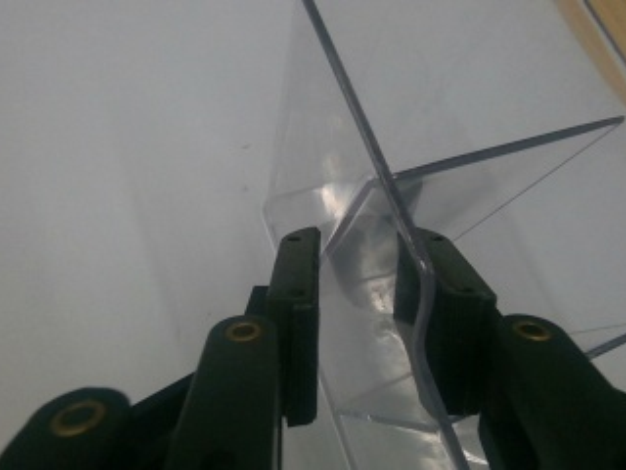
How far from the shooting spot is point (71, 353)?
14.0cm

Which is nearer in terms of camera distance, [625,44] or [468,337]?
[468,337]

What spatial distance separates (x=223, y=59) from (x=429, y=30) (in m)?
0.113

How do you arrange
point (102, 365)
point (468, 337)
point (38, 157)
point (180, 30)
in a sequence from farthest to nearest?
point (180, 30) → point (38, 157) → point (102, 365) → point (468, 337)

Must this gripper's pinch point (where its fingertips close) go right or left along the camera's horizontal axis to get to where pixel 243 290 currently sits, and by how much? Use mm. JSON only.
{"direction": "left", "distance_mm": 35}

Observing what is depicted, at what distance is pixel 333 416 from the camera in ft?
0.472

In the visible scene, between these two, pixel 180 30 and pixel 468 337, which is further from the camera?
pixel 180 30

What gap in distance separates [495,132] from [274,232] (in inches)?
4.92

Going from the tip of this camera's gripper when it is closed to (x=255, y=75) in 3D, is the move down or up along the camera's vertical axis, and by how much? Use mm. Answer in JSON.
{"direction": "up", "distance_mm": 80}

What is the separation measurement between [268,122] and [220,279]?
0.073 metres

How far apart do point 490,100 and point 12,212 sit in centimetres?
21.8

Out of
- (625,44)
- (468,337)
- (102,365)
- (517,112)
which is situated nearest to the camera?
(468,337)

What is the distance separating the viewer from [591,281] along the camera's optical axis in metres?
0.191

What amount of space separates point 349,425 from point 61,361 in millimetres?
95

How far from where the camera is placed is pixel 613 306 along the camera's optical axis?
18.8 cm

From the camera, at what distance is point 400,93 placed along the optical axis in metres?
0.208

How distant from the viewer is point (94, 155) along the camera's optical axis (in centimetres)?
16.6

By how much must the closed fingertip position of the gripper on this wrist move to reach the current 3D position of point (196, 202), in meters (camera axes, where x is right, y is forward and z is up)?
(-0.055, 0.055, 0.019)

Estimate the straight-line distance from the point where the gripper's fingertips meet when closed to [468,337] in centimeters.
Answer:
4.5

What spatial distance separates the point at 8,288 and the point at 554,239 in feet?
0.725

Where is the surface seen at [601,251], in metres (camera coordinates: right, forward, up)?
(0.135, 0.197, -0.008)

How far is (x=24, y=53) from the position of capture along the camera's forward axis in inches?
6.88

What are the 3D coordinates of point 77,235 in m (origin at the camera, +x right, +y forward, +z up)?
(-0.085, 0.154, 0.000)

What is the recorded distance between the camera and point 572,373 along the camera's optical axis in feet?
0.198

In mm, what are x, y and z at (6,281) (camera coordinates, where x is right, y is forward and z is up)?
(-104, 144, -16)

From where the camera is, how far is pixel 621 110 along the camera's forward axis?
234 mm

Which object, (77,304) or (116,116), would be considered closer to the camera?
(77,304)
